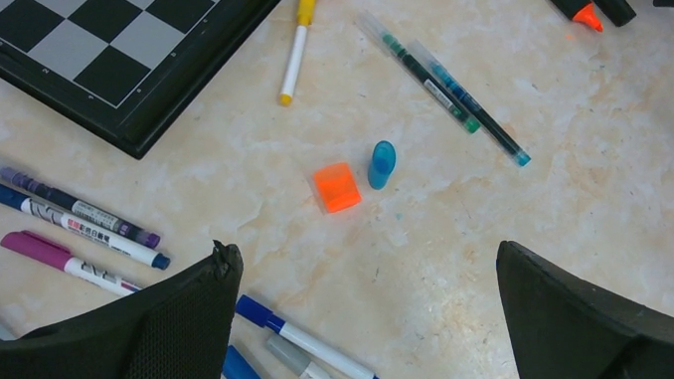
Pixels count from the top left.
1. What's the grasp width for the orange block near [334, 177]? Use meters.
0.026 m
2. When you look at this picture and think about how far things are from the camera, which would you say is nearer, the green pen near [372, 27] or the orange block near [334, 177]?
The orange block
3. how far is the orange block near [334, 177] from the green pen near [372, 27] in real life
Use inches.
6.0 in
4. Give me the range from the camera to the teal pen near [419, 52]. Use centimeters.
37.2 cm
